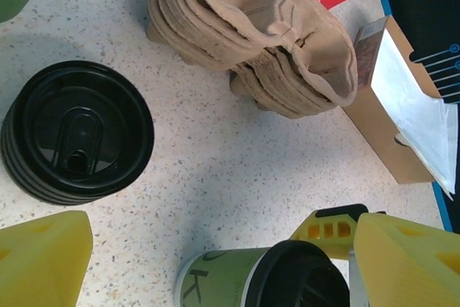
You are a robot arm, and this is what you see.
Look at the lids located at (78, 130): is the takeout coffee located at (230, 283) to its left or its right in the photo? Right.
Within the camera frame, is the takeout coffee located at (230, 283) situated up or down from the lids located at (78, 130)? Down.
